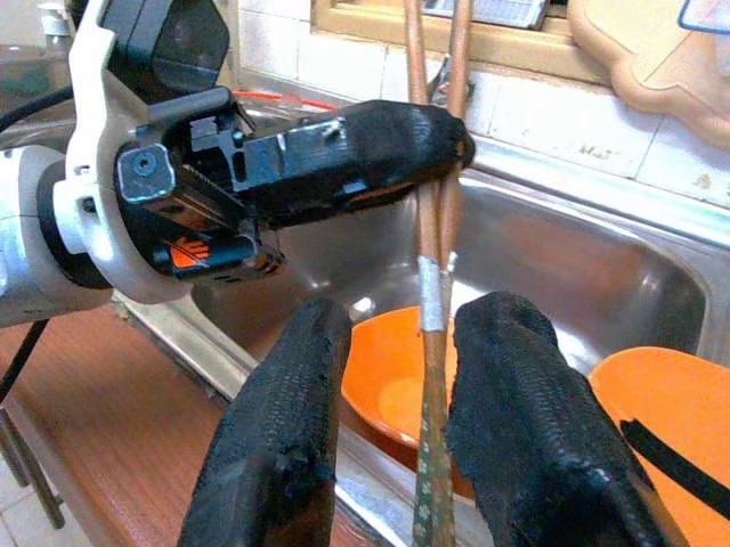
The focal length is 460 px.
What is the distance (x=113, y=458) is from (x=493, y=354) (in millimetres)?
201

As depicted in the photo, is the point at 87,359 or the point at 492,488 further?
the point at 87,359

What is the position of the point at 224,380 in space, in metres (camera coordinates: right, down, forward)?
(-0.076, 0.060, 0.244)

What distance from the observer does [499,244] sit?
53.8cm

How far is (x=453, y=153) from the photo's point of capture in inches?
5.80

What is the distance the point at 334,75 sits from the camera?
2.477 feet

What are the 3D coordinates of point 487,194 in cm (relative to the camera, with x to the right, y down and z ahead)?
(14.1, -8.5, 53.1)

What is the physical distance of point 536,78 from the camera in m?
0.55

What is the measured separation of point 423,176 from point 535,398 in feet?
0.32

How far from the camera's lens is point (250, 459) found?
0.06m

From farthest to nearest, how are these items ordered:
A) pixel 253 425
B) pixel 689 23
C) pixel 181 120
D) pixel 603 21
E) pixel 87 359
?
pixel 603 21, pixel 689 23, pixel 87 359, pixel 181 120, pixel 253 425

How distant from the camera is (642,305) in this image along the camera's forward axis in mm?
436

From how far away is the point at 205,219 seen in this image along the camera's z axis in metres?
0.14

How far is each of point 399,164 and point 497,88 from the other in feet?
1.66

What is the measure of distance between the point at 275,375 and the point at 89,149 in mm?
110

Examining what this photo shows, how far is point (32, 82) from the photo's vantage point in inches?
23.29

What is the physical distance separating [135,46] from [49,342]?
19.2cm

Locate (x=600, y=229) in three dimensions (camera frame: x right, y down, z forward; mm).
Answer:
(240, -39, 466)

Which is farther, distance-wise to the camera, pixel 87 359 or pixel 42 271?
pixel 87 359

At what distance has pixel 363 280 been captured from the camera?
1.864ft

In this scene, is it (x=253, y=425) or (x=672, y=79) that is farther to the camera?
(x=672, y=79)

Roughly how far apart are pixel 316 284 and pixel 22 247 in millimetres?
393

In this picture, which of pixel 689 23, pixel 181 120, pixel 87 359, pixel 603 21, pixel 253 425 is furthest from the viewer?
pixel 603 21
